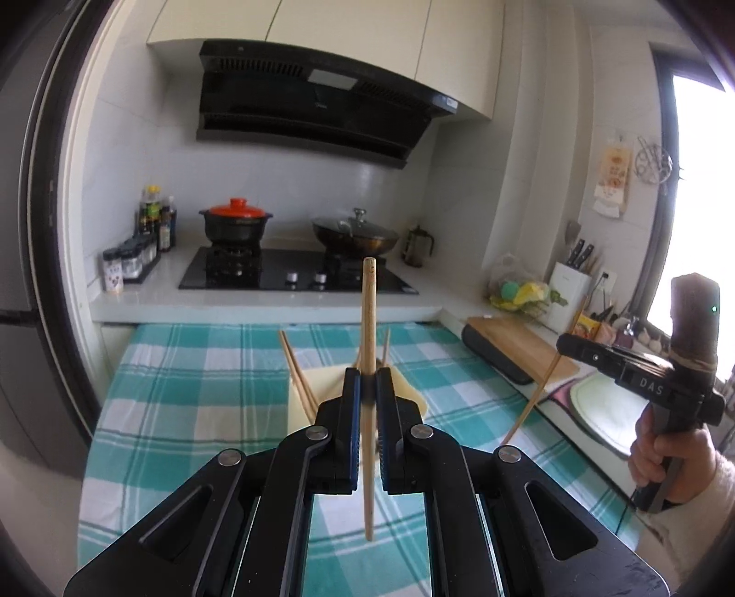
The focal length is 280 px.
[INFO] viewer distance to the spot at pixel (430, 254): 130cm
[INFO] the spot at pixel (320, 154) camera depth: 108cm
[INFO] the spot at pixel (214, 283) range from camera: 70cm
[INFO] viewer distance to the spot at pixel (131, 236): 72cm
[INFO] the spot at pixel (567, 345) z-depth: 19cm
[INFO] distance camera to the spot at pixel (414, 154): 123cm
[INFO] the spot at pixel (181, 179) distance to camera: 88cm
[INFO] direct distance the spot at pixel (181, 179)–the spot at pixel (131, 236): 32cm
